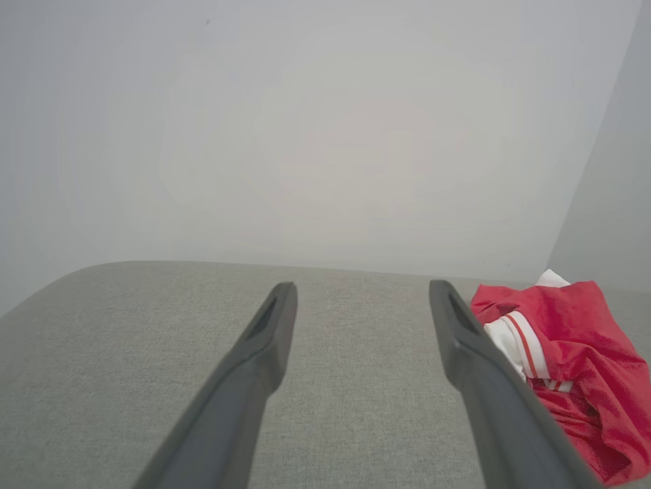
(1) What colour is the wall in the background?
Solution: Pale grey or off-white
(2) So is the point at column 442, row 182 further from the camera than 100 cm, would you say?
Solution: no
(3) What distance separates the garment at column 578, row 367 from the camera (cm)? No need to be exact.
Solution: about 25 cm
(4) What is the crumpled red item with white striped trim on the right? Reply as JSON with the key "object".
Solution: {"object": "garment"}
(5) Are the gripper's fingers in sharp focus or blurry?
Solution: The gripper's fingers look blurry and out of focus.
